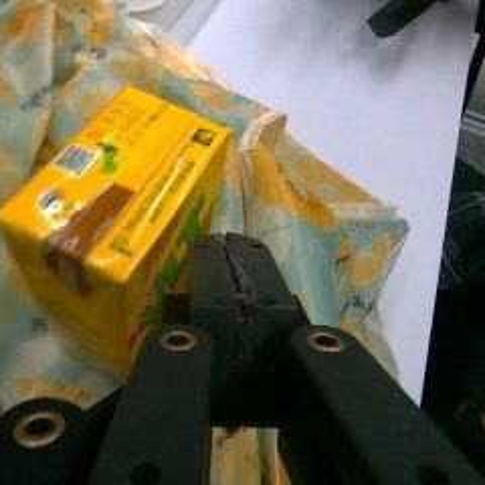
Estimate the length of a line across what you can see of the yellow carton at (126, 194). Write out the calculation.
Physical size ≈ 8.2 cm
Opposite edges: (46, 317), (181, 110)
Size in pixels = √((181 - 46)² + (317 - 110)²) = 247 px
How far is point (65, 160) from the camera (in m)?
0.125
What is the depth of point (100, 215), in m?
0.116
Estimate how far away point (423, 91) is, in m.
0.318
